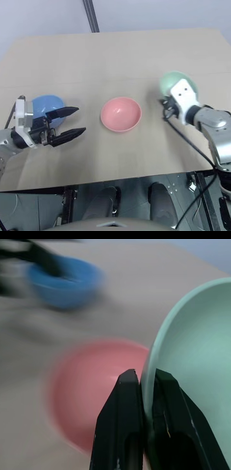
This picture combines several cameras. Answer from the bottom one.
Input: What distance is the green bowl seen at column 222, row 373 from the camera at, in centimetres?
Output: 12.6 centimetres.
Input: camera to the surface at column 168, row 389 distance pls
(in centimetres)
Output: The camera is 6.9 centimetres from the surface at column 168, row 389.
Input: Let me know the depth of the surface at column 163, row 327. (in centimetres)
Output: 7.8 centimetres.
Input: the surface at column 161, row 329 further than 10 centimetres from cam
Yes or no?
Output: No.
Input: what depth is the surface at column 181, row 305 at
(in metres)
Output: 0.080 metres.
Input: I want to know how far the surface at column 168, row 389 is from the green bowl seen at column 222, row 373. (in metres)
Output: ~0.078 metres
